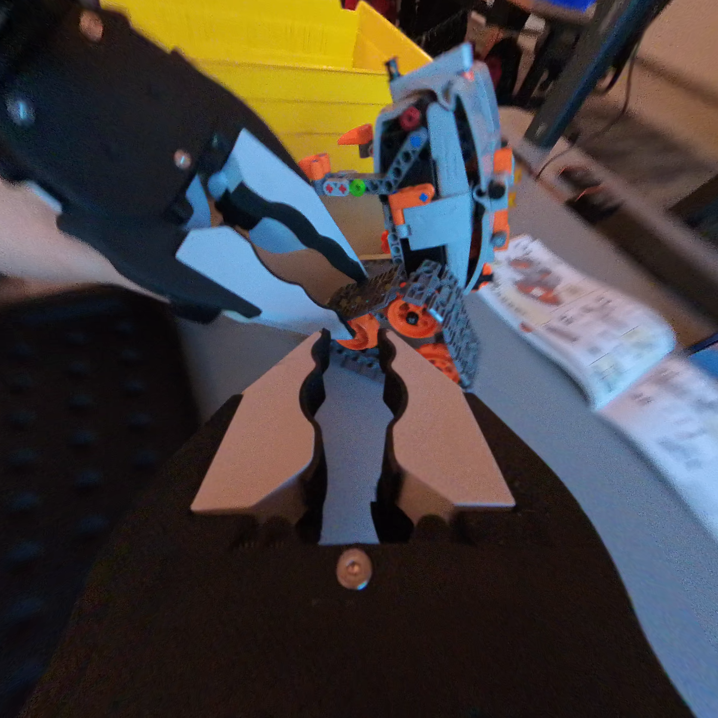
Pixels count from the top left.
[request] depth of the spot at pixel column 697, row 625
Answer in a sentence.
[reply] Seen from the camera, the spot at pixel column 697, row 625 lies at a depth of 17.3 centimetres.
[request] how far away is the spot at pixel column 59, row 161 from the camera in this shot
Answer in a sentence.
[reply] From where the picture was taken, the spot at pixel column 59, row 161 is about 9.4 centimetres away.
[request] I'd like to know how much farther the spot at pixel column 648, row 152 is than the spot at pixel column 151, row 99 from where the camera is. Answer in a sentence.
[reply] Along the optical axis, the spot at pixel column 648, row 152 is offset behind the spot at pixel column 151, row 99 by 265.8 centimetres.
[request] What depth does the camera see the spot at pixel column 88, row 697 at? Answer in a sentence.
[reply] The estimated depth of the spot at pixel column 88, row 697 from the camera is 3.8 centimetres.
[request] How much distance separates the camera from the spot at pixel column 360, row 465? Answer in a sentence.
[reply] The camera sees the spot at pixel column 360, row 465 at a depth of 18.9 centimetres.
